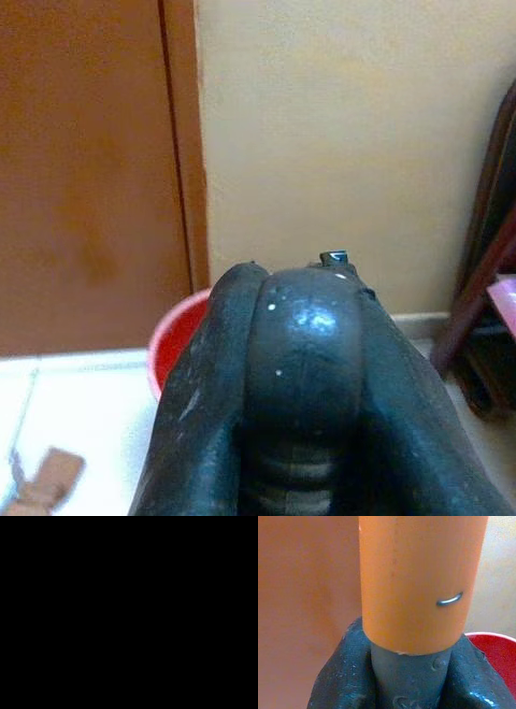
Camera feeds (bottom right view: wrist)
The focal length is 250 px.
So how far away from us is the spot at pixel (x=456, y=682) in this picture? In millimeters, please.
64 millimeters

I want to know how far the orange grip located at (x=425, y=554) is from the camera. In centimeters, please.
5.3 centimeters

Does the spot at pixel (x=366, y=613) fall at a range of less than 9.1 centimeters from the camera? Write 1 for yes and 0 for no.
1

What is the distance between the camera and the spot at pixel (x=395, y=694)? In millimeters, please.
65 millimeters

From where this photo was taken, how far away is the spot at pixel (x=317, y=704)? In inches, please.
2.3 inches

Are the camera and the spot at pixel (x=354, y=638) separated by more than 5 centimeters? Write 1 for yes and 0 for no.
1

